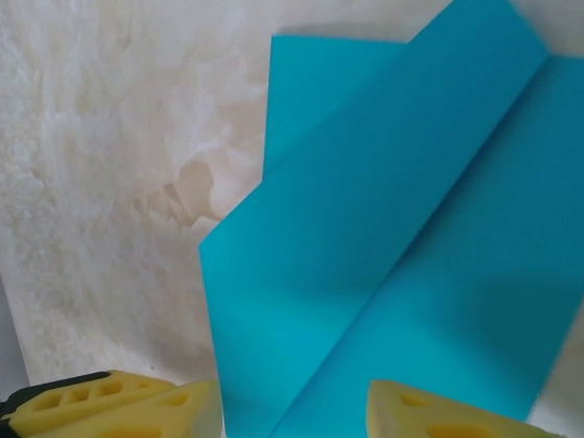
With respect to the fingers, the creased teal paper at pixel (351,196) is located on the right.
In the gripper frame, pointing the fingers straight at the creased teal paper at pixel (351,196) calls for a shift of 1.5 cm right and 3.6 cm up.
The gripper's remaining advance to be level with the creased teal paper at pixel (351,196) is 3.6 cm.
